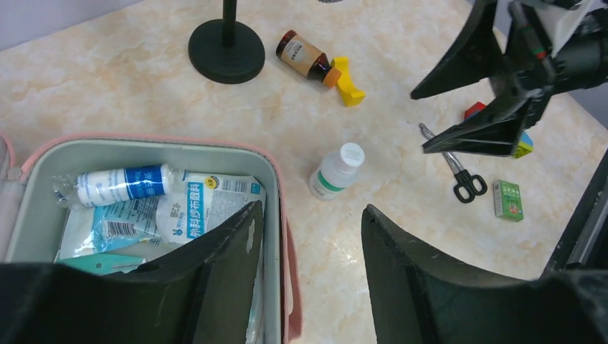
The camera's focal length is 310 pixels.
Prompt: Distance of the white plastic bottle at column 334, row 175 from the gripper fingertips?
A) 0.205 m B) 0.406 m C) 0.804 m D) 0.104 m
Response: A) 0.205 m

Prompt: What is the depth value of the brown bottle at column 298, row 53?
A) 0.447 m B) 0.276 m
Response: A) 0.447 m

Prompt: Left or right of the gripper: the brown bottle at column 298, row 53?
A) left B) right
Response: A) left

